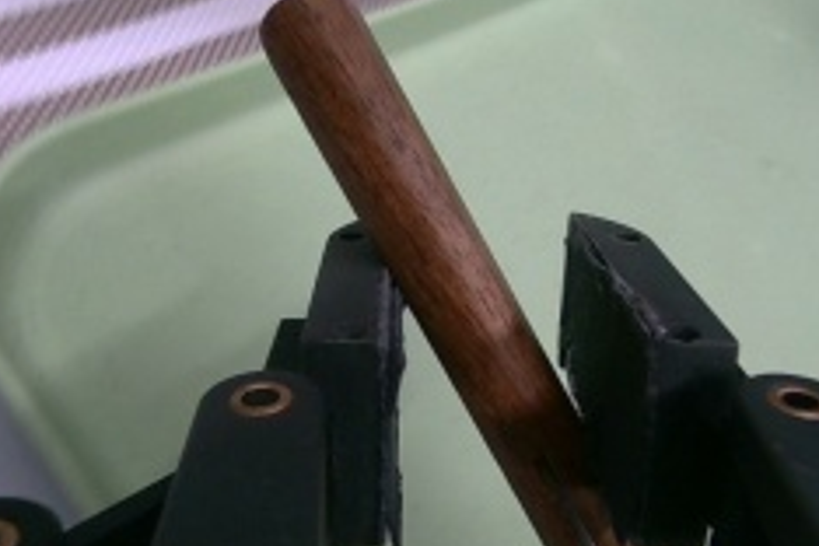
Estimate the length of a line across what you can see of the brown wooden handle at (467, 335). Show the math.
True size: about 1.1 cm
Edge pixels: (436, 353), (518, 307)
Apparent size = sqrt((518 - 436)^2 + (353 - 307)^2) = 94 px
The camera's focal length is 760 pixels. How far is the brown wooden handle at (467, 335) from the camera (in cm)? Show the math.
Depth = focal length * true size / apparent size = 760 * 1.1 / 94 = 8.9 cm
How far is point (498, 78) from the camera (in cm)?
21.0
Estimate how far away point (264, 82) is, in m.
0.168
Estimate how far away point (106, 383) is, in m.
0.128
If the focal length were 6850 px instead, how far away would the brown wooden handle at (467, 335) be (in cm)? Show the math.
Depth = focal length * true size / apparent size = 6850 * 1.1 / 94 = 80.2 cm
